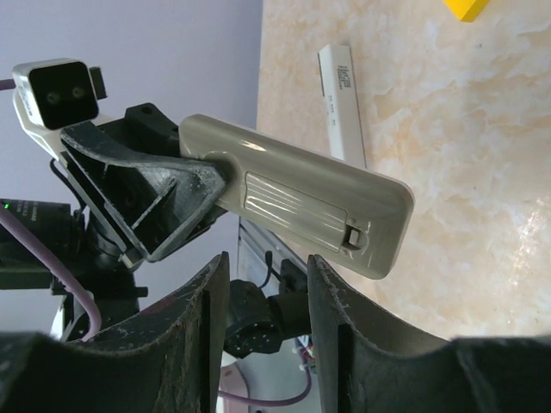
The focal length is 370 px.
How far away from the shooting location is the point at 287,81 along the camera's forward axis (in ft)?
1.82

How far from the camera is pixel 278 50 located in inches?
22.38

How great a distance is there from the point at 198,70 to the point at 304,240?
545 mm

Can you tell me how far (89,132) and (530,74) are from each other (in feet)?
0.96

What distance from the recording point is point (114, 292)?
12.77 inches

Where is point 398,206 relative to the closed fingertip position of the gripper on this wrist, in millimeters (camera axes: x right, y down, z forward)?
(53, -22, 3)

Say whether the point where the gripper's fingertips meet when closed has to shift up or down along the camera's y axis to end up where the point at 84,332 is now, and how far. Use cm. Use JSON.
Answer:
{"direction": "down", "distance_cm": 8.8}

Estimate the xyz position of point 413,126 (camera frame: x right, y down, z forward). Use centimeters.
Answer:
(12.9, -7.5, 34.5)

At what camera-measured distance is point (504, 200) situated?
0.894 feet

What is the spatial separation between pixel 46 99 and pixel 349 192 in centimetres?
21.1

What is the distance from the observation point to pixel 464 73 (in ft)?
0.96

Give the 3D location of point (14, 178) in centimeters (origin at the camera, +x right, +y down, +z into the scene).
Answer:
(-41.1, -4.4, 58.3)

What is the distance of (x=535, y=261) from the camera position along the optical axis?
25.6 cm

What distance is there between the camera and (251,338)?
1.463 ft

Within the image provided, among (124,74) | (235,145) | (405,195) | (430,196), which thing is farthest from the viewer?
(124,74)

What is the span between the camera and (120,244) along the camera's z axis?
9.54 inches

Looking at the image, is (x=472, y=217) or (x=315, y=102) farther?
(x=315, y=102)

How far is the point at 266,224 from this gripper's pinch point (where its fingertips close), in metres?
0.04

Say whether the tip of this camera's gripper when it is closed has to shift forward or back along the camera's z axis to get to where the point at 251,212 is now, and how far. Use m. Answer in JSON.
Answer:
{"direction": "forward", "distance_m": 0.044}

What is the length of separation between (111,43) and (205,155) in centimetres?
49.0

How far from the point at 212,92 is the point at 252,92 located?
0.249 ft

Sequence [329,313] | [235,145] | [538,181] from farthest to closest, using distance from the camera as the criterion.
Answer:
[538,181] > [235,145] > [329,313]

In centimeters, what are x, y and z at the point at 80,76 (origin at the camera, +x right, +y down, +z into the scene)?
(-13.7, -9.1, 26.0)

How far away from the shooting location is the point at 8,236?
26.5 centimetres

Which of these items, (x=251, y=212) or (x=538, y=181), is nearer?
(x=251, y=212)

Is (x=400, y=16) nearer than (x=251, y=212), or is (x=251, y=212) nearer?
(x=251, y=212)

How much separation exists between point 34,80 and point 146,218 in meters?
0.12
